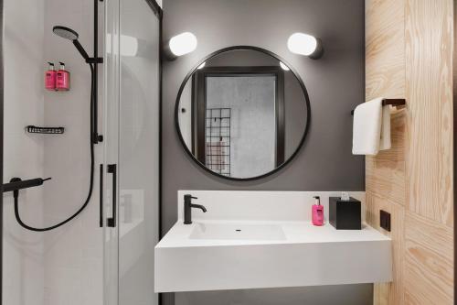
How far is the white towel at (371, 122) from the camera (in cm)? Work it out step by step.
Edge pixels: (371, 99), (371, 155)
Actual size ≈ 27.8 cm
Size in the image = 155 - 99 = 56 px
Focal length ≈ 260 px
Distance from the camera = focal length * actual size / size in the image = 260 * 27.8 / 56 = 129.1 cm
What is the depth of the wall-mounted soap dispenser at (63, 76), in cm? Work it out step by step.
Edge pixels: (63, 62), (62, 90)
Actual size ≈ 16.2 cm
Size in the image = sqrt((63 - 62)^2 + (90 - 62)^2) = 28 px
Distance from the camera = focal length * actual size / size in the image = 260 * 16.2 / 28 = 150.4 cm
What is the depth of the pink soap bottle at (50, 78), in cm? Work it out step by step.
Edge pixels: (50, 62), (49, 90)
Actual size ≈ 16.1 cm
Size in the image = sqrt((50 - 49)^2 + (90 - 62)^2) = 28 px
Distance from the camera = focal length * actual size / size in the image = 260 * 16.1 / 28 = 149.5 cm
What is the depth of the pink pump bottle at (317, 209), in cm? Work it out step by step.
Edge pixels: (317, 195), (317, 226)
Actual size ≈ 18.1 cm
Size in the image = 226 - 195 = 31 px
Distance from the camera = focal length * actual size / size in the image = 260 * 18.1 / 31 = 151.8 cm
